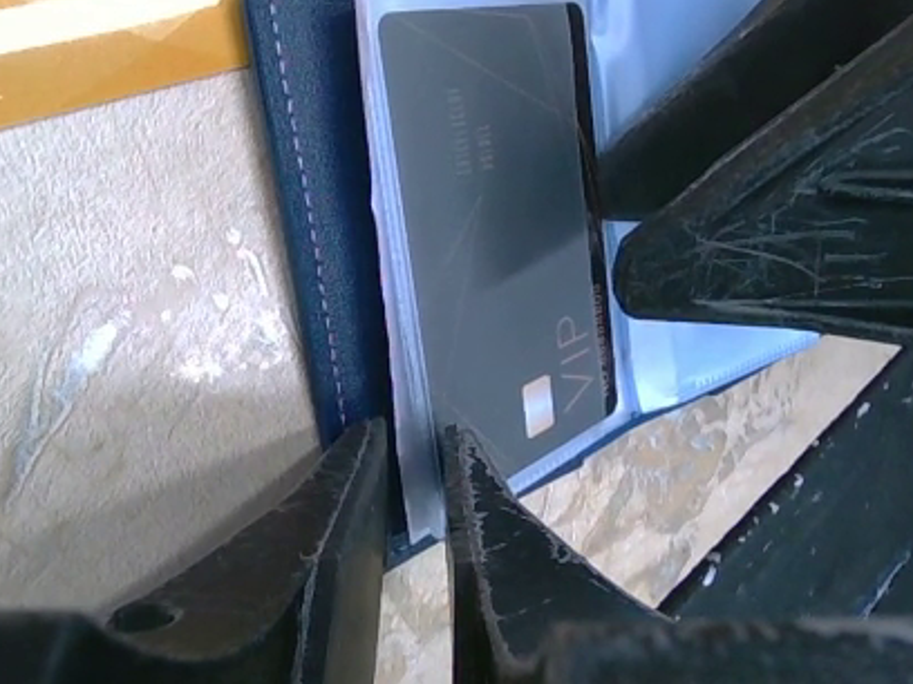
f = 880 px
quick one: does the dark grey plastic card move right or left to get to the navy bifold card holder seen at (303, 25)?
left
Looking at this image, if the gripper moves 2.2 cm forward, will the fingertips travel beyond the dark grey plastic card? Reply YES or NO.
NO
